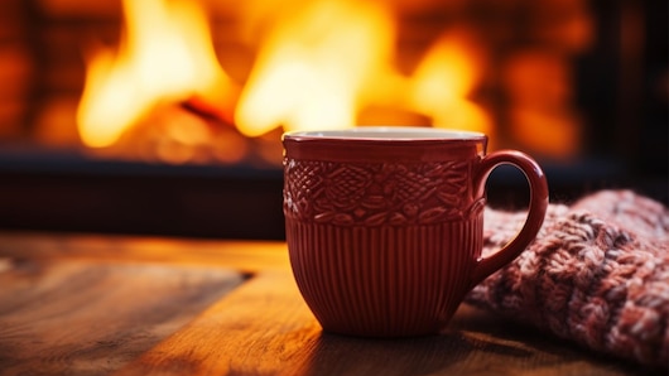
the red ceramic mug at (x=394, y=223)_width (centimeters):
11.9
